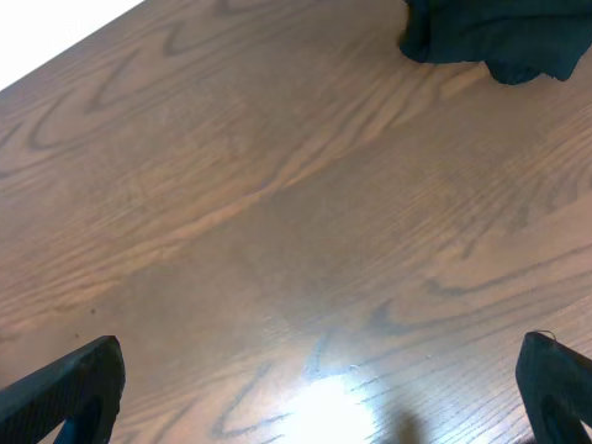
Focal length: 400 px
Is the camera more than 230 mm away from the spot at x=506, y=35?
yes
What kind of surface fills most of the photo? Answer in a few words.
Brown wood-grain surface
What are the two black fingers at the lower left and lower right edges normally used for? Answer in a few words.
Gripping and picking up objects
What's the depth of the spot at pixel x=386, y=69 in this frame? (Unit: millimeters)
498 mm
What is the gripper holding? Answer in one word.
Nothing
